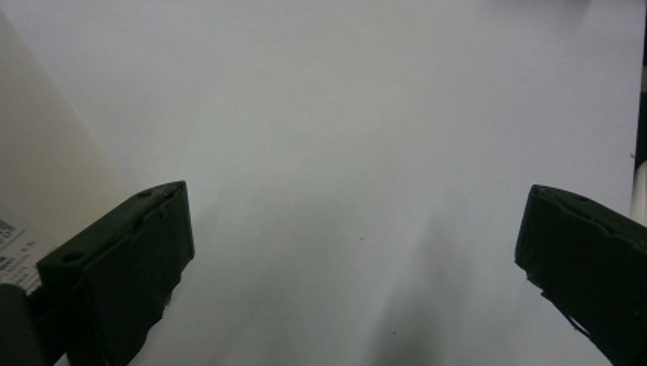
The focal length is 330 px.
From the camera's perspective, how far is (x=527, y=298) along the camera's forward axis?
0.419 ft

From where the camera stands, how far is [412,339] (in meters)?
0.117

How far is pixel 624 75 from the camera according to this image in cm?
21.4

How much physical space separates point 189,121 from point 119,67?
0.063 meters

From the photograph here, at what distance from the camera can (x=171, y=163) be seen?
6.00 inches

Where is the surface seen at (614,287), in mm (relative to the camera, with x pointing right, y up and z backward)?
(58, -21, -65)

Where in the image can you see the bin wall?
[46, 160]

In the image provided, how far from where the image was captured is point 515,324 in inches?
4.81

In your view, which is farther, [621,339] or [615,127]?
[615,127]

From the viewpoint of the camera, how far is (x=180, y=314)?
0.381 ft

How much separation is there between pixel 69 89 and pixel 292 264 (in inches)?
6.12

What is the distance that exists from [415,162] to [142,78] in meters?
0.156

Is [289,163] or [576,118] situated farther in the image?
[576,118]

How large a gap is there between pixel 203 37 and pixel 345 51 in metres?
0.091

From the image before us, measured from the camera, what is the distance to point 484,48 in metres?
0.223

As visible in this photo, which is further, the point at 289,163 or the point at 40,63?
the point at 40,63

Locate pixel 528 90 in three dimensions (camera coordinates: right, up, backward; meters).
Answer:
(0.126, 0.056, -0.199)

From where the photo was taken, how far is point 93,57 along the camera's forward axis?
19.2 centimetres
